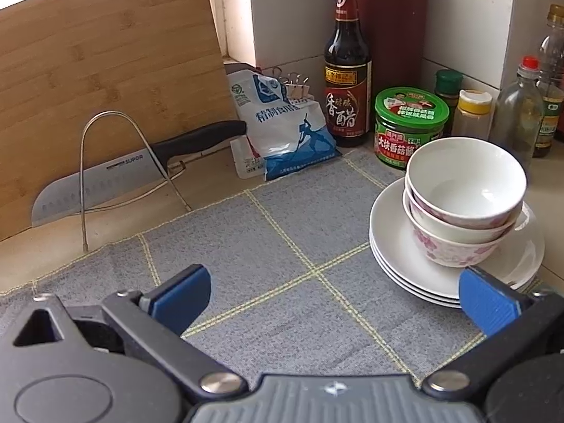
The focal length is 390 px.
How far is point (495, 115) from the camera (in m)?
0.48
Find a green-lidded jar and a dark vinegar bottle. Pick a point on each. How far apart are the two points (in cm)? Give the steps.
Green-lidded jar: at (412, 117), depth ≈ 50.2 cm
Dark vinegar bottle: at (346, 51), depth ≈ 51.0 cm
Gap across the image ≈ 12.7 cm
Depth gap = 51.0 - 50.2 = 0.8 cm
Total distance = √(gap across the image² + depth gap²) = √(12.7² + 0.8²) = 12.7 cm
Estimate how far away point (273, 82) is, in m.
0.52
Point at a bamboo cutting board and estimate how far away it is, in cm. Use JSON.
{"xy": [130, 42], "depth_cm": 39.6}
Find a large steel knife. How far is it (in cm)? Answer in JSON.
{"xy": [127, 173], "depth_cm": 41.3}
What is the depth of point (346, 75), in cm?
51.8
